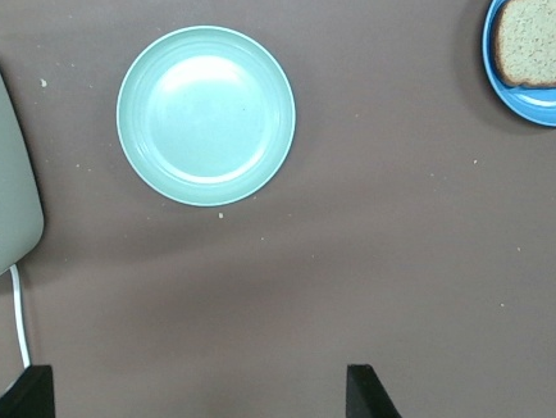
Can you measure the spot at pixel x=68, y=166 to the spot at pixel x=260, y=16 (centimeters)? 28.1
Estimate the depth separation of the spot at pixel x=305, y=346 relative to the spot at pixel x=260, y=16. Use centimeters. 9.7
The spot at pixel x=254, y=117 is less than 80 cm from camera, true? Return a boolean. True
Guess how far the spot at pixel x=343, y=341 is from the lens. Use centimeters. 65.2
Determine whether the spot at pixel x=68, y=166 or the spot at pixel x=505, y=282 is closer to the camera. spot at pixel x=68, y=166
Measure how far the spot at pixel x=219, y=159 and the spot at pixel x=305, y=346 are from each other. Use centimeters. 26.5
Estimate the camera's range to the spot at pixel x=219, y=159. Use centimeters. 57.3
